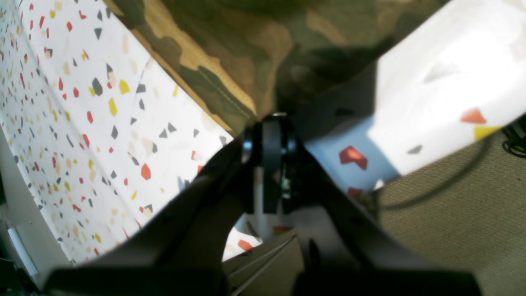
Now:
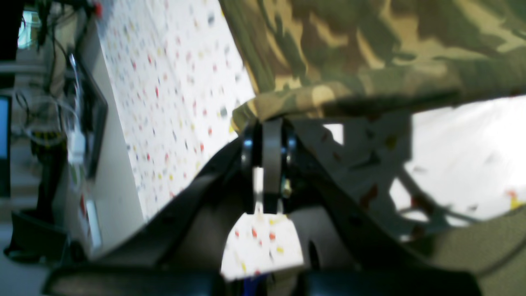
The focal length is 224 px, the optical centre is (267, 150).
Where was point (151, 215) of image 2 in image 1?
[64, 235]
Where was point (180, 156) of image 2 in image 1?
[68, 157]
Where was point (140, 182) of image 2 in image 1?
[40, 199]
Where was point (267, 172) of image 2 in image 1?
moved
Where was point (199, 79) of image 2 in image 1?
[54, 47]
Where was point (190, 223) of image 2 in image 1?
on the gripper
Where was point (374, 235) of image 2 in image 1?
on the gripper
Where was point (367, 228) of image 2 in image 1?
on the gripper
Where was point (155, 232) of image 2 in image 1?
on the gripper
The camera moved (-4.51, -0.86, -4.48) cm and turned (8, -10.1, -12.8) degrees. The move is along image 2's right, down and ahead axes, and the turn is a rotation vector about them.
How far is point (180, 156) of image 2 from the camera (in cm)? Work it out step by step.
Same point in image 1: (68, 157)
Lens distortion: small
With the camera's turn undone = (68, 157) rotated by (-8, 10.1, 12.8) degrees = (129, 151)
Disparity in x = 129 - 180 = -51 px
Pixels from centre = 129 - 267 = -138 px
Depth = (focal length · move right - pixels from centre · move ahead) / disparity = (224 · (-4.51) - (-138) · (-4.48)) / (-51) = (-1010.24 - 618.24) / (-51) = -1628.48 / (-51) = 31.9 cm
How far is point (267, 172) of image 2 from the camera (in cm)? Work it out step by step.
Same point in image 1: it moved, so can't triangulate
Estimated depth ≈ 9.2 cm
